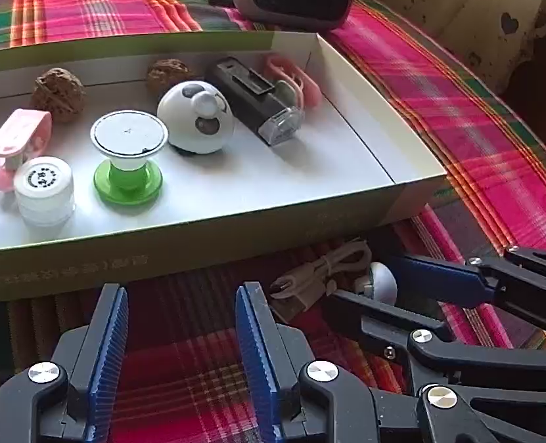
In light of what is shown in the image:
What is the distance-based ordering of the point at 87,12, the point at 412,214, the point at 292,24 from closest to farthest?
the point at 412,214, the point at 87,12, the point at 292,24

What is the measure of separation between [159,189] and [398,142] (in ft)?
0.464

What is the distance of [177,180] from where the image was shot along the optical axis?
19.6 cm

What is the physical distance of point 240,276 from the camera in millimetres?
176

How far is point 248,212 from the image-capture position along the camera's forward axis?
0.484 feet

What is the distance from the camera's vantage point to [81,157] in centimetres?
18.8

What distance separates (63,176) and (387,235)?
166mm

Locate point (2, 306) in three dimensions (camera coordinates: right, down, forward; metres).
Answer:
(-0.105, 0.037, 0.133)

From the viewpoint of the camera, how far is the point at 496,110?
382 millimetres

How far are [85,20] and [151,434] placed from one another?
30.8 centimetres

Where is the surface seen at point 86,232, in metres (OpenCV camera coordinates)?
(-0.080, 0.005, 0.162)

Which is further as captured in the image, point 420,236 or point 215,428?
point 420,236

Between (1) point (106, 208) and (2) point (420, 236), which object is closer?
(1) point (106, 208)

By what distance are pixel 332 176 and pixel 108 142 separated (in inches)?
5.02

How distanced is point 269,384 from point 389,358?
74 mm

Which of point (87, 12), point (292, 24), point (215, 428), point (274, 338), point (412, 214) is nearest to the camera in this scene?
point (274, 338)

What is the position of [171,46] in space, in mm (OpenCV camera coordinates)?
(-60, -110, 230)

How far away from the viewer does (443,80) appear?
384mm

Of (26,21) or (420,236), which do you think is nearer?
(420,236)

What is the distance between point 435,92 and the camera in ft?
1.173

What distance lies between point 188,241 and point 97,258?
0.034 m

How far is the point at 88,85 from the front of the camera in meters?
0.222

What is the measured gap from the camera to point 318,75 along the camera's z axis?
28.4 cm
